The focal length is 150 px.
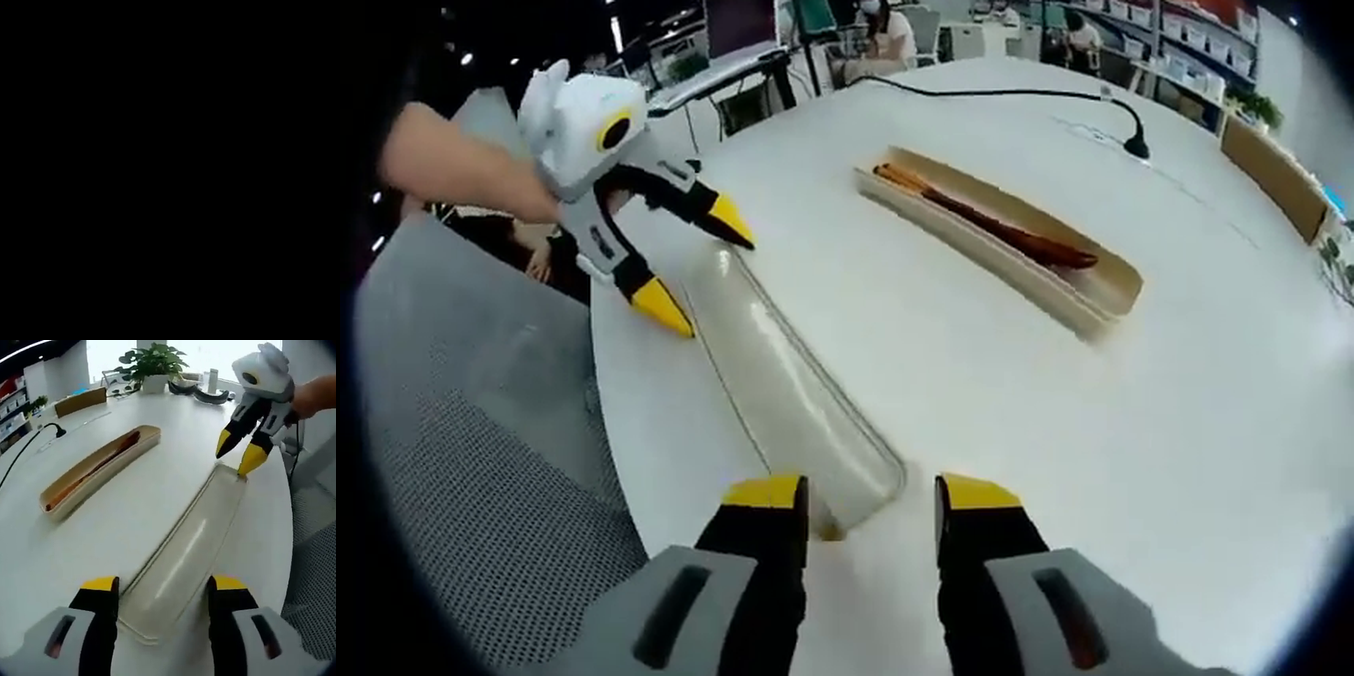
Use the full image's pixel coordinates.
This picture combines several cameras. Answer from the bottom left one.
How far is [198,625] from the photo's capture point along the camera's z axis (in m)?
0.092

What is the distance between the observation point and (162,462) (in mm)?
220

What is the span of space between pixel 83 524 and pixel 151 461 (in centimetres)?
13.6

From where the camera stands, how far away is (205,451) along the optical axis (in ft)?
0.815

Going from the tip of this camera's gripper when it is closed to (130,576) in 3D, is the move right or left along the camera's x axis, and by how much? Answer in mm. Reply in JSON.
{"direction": "left", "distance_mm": 32}

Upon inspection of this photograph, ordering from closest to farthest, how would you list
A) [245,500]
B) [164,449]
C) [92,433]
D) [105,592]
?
[105,592] < [245,500] < [164,449] < [92,433]

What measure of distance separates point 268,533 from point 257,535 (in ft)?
0.061

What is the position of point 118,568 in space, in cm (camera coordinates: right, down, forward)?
(-4.5, 5.5, 12.3)

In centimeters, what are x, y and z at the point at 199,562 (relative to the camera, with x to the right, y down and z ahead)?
(2.9, 5.0, 12.8)

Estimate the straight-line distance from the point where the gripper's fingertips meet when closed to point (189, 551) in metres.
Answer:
0.027

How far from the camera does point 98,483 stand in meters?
0.184

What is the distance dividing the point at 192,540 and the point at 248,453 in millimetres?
128

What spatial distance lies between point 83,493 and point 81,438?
0.760ft

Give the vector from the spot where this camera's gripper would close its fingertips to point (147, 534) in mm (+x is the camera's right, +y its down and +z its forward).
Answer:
(-19, -25, 22)

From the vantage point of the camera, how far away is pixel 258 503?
0.175 meters

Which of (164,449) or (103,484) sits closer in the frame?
(103,484)

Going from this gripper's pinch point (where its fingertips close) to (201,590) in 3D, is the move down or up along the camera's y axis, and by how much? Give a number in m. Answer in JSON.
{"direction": "down", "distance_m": 0.019}

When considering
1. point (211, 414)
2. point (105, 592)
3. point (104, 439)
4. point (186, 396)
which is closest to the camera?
point (105, 592)

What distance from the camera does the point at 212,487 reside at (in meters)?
0.189

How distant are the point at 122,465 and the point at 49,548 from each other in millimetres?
154

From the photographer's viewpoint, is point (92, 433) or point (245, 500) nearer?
point (245, 500)

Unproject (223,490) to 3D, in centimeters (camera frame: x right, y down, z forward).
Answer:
(7.4, -2.4, 18.7)

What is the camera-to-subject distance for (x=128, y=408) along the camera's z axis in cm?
45.3

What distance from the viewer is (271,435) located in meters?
0.131

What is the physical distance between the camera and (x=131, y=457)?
0.716 ft

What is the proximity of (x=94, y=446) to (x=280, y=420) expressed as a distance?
0.325 m

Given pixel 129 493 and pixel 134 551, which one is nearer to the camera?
pixel 134 551
